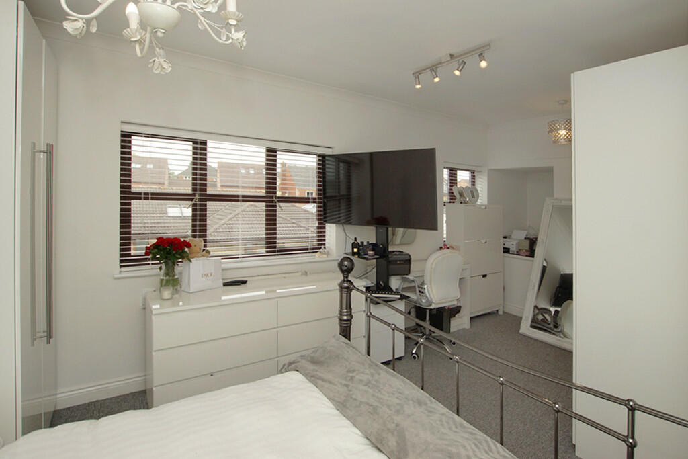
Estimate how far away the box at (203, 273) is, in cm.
244.4
